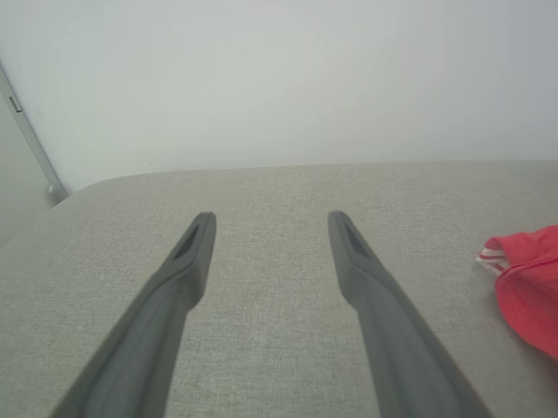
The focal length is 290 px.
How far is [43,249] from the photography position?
33.5 cm

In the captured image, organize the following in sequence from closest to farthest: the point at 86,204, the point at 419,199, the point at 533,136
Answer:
the point at 419,199
the point at 86,204
the point at 533,136

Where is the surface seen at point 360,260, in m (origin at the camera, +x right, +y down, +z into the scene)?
(0.023, 0.014, 0.080)

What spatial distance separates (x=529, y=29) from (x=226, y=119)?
0.62 m

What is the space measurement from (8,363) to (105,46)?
0.60 metres

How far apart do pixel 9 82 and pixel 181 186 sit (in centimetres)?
57.9

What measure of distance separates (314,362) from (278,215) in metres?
0.17

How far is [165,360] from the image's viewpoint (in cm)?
6.8

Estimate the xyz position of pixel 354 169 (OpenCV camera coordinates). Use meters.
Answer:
(0.117, -0.062, 0.435)

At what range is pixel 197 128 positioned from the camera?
66.3 cm

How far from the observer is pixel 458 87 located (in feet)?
1.83

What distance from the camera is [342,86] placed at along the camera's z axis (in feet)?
1.90

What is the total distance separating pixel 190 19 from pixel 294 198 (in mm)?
437

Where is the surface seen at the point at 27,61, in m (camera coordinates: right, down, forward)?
(-0.560, -0.329, 0.605)

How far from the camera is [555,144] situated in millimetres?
602

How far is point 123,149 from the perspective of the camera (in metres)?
0.72

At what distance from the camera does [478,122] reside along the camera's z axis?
59.3cm

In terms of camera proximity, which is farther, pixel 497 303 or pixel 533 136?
pixel 533 136

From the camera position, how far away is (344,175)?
0.42 meters

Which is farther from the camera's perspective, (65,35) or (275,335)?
(65,35)

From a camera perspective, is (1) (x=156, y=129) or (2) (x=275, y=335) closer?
(2) (x=275, y=335)

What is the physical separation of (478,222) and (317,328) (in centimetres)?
21.4

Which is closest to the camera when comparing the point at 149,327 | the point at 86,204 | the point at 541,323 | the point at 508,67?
the point at 149,327
